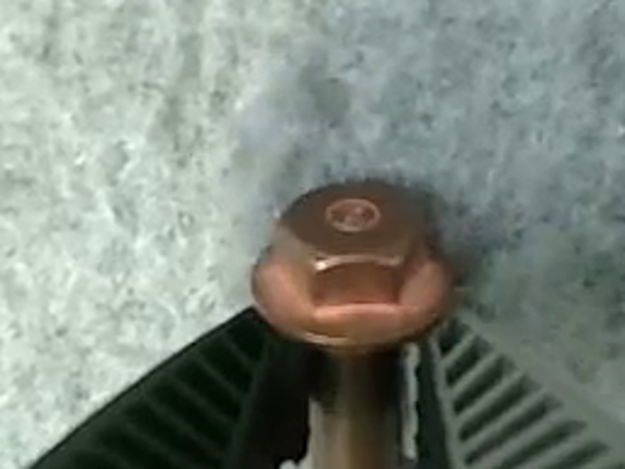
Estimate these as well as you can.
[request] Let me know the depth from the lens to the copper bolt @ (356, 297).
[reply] 111 millimeters
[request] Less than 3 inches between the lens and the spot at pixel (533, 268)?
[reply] no
